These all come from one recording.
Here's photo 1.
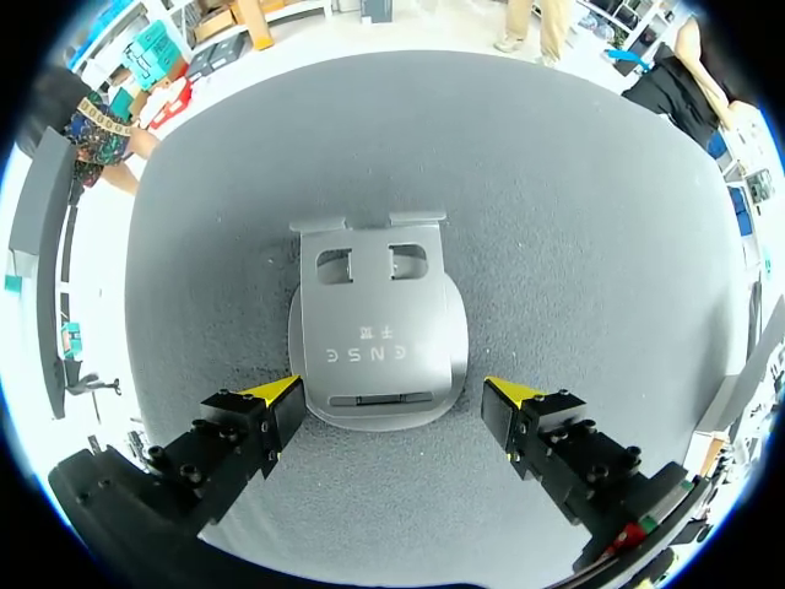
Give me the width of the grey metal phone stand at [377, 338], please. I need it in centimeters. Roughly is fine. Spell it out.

eight centimetres

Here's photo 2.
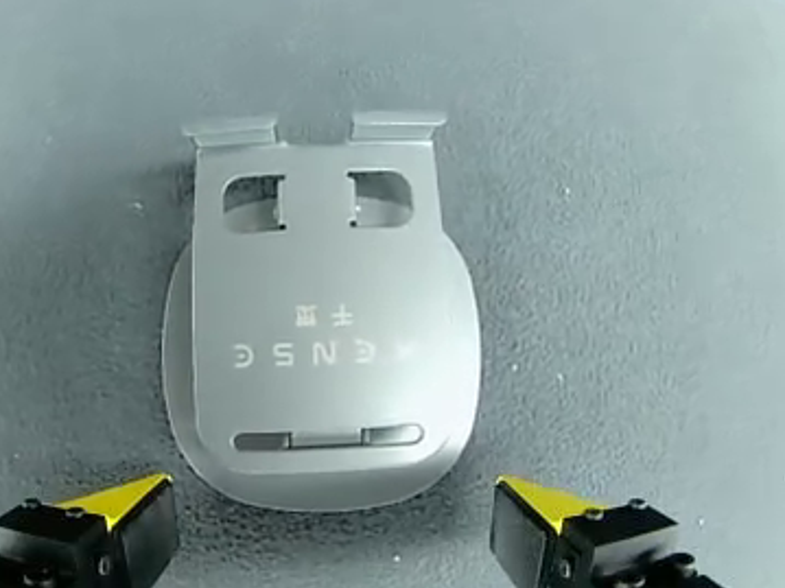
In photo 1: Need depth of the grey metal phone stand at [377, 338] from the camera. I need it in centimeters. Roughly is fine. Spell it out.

ten centimetres

